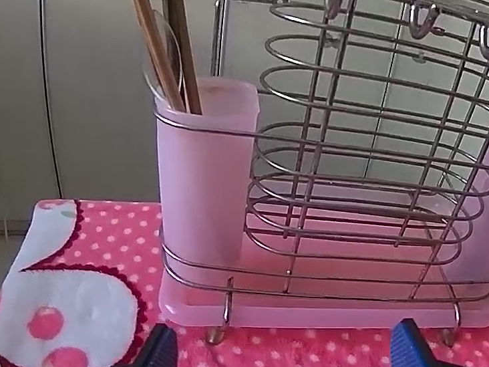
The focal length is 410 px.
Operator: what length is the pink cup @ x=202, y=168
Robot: 13.3 cm.
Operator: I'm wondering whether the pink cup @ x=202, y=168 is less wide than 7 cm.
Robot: Yes.
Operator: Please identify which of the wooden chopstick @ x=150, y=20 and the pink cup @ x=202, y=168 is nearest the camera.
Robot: The wooden chopstick.
